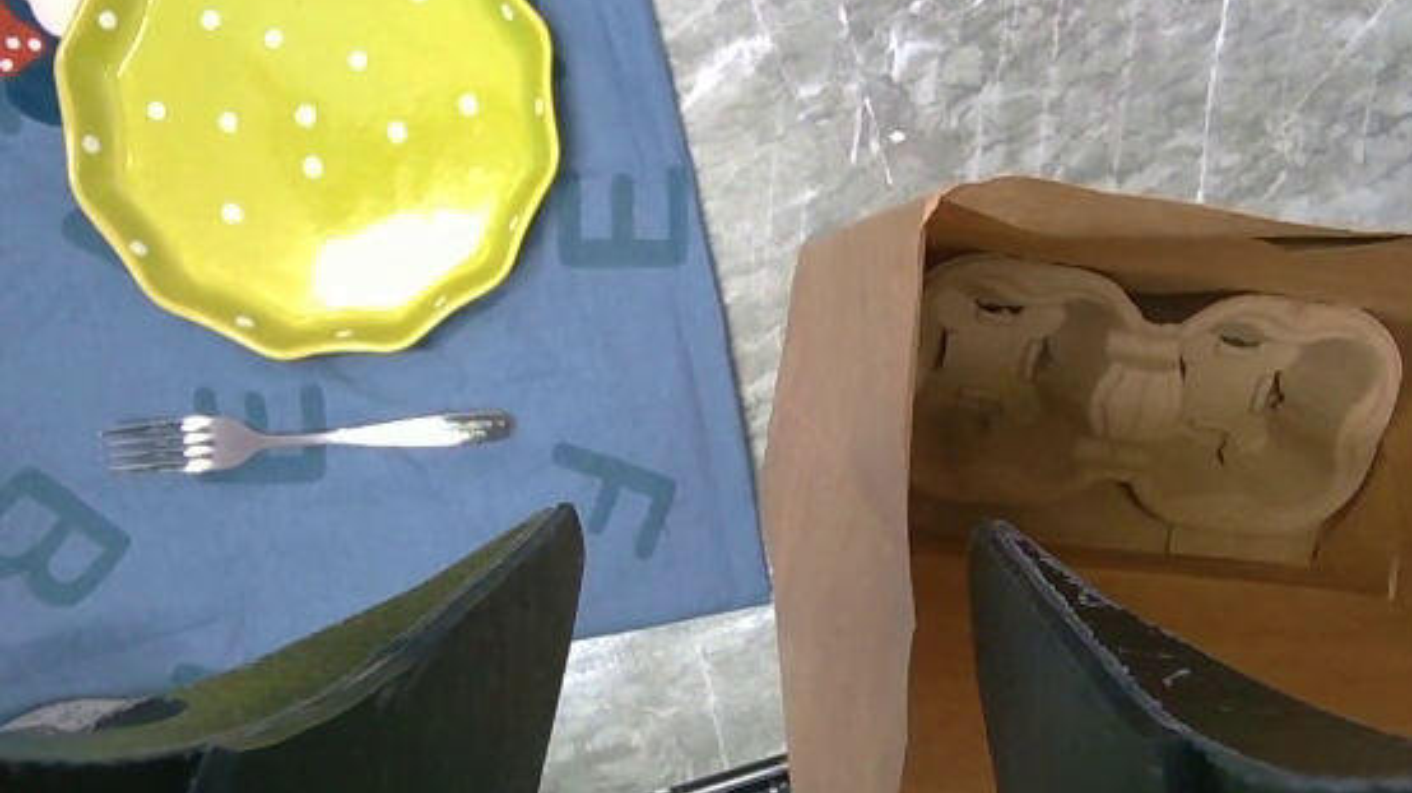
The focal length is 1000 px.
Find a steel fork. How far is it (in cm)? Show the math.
Position in the image: (309, 437)
Edges: (103, 446), (503, 439)
Span in pixels = √((503 - 103)² + (446 - 439)²) = 400 px
True span ≈ 17.0 cm
Distance = focal length × true span / span in pixels = 1000 × 17.0 / 400 = 42.5 cm
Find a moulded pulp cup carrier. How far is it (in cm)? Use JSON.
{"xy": [1160, 396], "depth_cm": 41.0}
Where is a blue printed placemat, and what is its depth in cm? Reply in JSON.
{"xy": [641, 307], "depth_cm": 43.3}
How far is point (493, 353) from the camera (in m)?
0.43
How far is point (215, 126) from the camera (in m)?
0.41
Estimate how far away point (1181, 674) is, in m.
0.09
